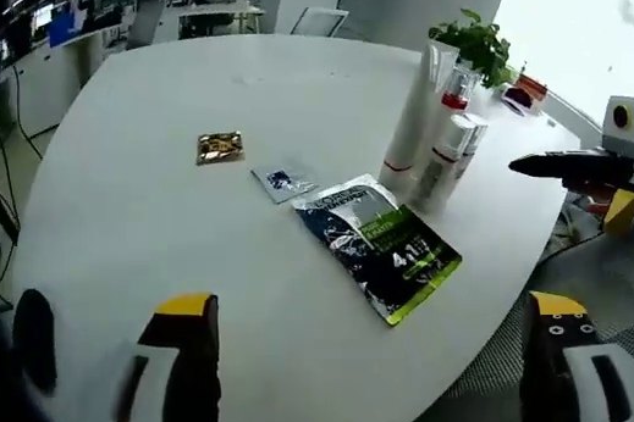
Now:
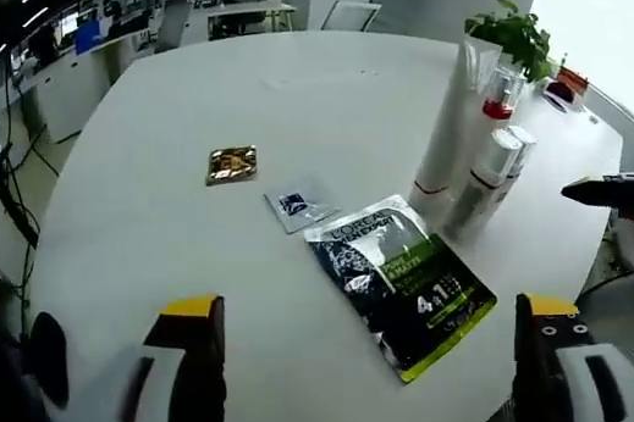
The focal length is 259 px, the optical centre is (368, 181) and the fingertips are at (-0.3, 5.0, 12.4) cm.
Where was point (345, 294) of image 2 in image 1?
[330, 251]
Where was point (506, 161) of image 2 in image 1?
[462, 139]
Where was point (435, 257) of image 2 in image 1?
[405, 223]
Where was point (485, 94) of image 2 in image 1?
[444, 88]
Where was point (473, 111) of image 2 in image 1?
[434, 101]
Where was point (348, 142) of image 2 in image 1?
[323, 131]
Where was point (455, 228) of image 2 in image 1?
[420, 200]
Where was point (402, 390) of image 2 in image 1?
[388, 333]
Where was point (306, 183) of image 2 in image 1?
[289, 163]
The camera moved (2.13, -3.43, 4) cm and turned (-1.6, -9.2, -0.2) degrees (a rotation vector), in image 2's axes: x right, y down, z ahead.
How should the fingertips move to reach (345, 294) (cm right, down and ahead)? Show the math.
Match in image 1: (330, 251)
Lens distortion: too large to triangulate
Depth ≈ 19.8 cm
Right of the camera ≈ -1.9 cm
Down from the camera ≈ 9.3 cm
Offset = (right, down, depth) - fingertips = (-1.9, 9.3, 19.8) - (-0.3, 5.0, 12.4) = (-1.6, 4.3, 7.4) cm
Is that point where the fingertips would close? no
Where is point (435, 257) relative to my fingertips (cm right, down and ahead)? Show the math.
Match in image 1: (405, 223)
Lens distortion: too large to triangulate
Depth ≈ 23.7 cm
Right of the camera ≈ 6.5 cm
Down from the camera ≈ 7.4 cm
Offset = (right, down, depth) - fingertips = (6.5, 7.4, 23.7) - (-0.3, 5.0, 12.4) = (6.8, 2.4, 11.3) cm
Is that point where the fingertips would close? no
